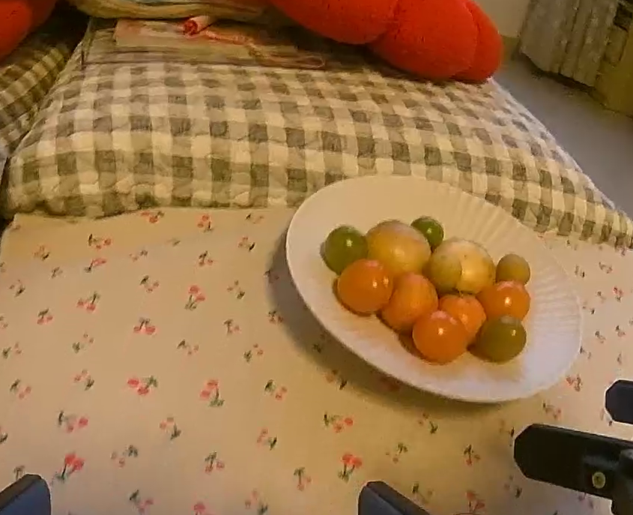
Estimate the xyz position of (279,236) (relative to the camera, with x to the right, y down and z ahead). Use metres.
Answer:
(-0.028, -0.016, 0.427)

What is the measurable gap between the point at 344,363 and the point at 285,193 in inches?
6.39

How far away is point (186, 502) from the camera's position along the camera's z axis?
259 mm

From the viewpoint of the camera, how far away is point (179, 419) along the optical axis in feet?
0.97

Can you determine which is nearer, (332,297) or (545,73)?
(332,297)

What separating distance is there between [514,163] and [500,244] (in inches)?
4.67

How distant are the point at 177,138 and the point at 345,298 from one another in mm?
189

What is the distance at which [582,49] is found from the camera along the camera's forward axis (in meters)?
2.14

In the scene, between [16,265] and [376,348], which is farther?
[16,265]

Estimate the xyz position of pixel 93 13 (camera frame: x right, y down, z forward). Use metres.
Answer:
(-0.241, -0.296, 0.572)

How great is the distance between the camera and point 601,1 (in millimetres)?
1987

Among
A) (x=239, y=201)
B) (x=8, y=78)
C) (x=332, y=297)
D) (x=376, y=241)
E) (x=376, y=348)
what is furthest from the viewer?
(x=8, y=78)

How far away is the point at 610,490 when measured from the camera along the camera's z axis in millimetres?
144

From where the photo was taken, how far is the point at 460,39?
1.781 feet

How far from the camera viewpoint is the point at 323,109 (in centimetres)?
47.8

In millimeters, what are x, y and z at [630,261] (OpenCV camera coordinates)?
(331, -10, 520)

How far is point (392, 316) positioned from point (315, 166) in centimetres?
16.0

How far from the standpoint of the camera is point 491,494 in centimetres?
29.4

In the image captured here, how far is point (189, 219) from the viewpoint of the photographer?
1.402 feet

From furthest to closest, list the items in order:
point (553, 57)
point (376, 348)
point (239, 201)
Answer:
point (553, 57)
point (239, 201)
point (376, 348)

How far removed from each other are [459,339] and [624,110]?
2.44 meters

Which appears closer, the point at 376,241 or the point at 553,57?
the point at 376,241

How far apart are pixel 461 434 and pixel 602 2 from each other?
2378mm
